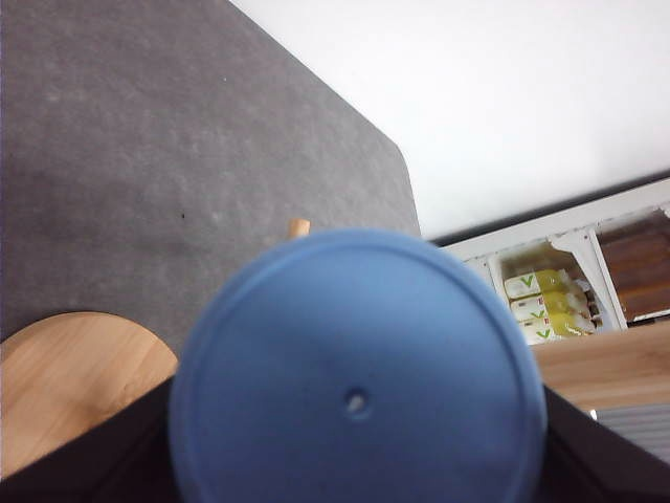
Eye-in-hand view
Camera-to-point column 147, row 342 range, in centimetres? Digits only. -> 33.0
Depth of point column 221, row 336 from the viewer, in centimetres? Digits only. -> 7.8
Camera-wise, point column 528, row 231 or point column 152, row 84, which is closer? -> point column 152, row 84
Say whether point column 155, row 58 sits closer to the lens than point column 140, row 234 does. -> no
What's the depth of point column 18, row 96 in this frame, in centimetres? Digits only. -> 31.1
